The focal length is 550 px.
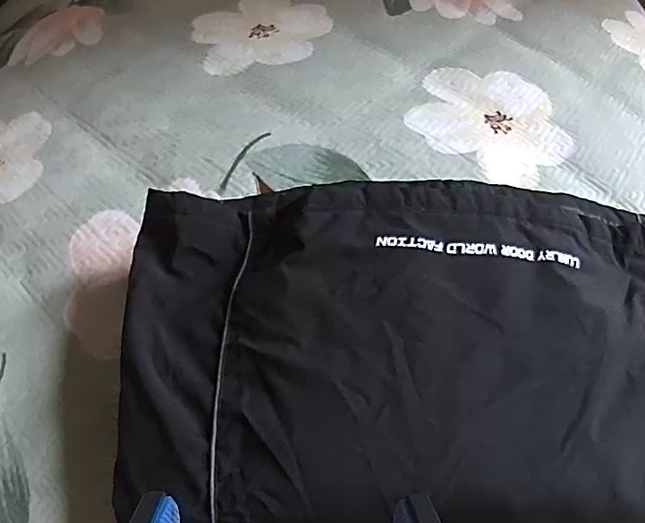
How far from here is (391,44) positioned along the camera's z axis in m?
0.69

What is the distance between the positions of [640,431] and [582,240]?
17.0 centimetres

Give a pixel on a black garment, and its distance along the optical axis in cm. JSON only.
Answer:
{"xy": [437, 367], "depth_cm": 35.4}

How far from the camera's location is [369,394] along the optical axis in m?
0.34

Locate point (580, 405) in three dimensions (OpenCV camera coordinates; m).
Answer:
(0.180, 0.093, 0.346)

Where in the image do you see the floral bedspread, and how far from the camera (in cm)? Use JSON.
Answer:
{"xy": [89, 108], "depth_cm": 65.1}

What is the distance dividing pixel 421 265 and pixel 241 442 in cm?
17.6

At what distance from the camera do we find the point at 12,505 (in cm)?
39.7

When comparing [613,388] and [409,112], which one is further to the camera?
[409,112]

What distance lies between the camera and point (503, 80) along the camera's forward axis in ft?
2.15

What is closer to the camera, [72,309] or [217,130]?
[72,309]

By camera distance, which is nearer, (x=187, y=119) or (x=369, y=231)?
(x=369, y=231)

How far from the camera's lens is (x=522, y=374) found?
1.164 ft

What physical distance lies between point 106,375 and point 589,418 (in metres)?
0.40

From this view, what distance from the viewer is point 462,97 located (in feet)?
2.09

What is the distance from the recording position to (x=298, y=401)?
0.34m

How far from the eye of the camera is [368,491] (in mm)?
320

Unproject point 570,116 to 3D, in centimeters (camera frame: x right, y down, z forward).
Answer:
(30.3, -18.9, 62.4)

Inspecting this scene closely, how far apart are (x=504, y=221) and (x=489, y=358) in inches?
4.82
